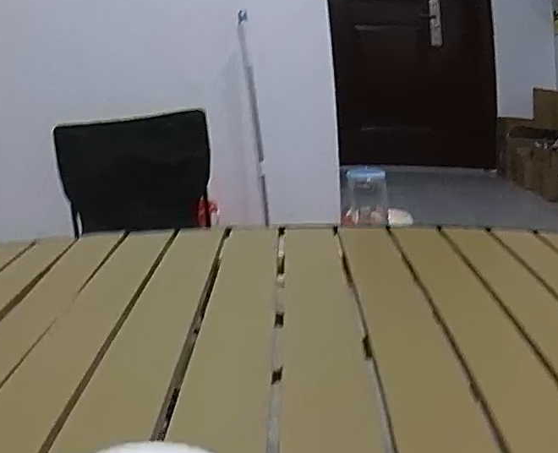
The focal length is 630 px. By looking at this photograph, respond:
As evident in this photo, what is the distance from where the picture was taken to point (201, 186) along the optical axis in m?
1.413

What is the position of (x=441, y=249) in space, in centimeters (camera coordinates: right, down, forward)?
(16.4, 1.7, 62.2)

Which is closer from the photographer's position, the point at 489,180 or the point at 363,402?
the point at 363,402

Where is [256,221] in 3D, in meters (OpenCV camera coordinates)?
(-0.067, -0.017, 1.913)

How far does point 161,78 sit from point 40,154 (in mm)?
450

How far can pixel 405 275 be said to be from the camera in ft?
1.790

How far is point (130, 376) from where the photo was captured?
0.370 m

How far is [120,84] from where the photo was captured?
5.976 feet

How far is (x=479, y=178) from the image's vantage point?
152.49 inches

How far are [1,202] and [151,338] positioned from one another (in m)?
1.691

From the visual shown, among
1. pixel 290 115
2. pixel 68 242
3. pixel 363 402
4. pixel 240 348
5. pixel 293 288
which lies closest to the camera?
pixel 363 402

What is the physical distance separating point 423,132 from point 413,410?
12.818 feet

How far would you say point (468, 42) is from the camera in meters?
3.913

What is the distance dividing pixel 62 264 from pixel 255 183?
1279 mm

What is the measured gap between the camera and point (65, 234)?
6.326 feet

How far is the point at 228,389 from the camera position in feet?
1.159

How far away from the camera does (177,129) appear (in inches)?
54.81

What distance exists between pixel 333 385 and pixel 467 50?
3.992 metres

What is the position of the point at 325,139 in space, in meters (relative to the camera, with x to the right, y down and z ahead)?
(0.142, -0.260, 1.855)

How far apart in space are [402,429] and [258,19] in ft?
5.361

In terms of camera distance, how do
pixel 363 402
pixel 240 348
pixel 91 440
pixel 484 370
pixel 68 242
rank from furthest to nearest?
pixel 68 242, pixel 240 348, pixel 484 370, pixel 363 402, pixel 91 440

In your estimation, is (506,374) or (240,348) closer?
(506,374)

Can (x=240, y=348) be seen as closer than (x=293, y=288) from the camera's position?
Yes
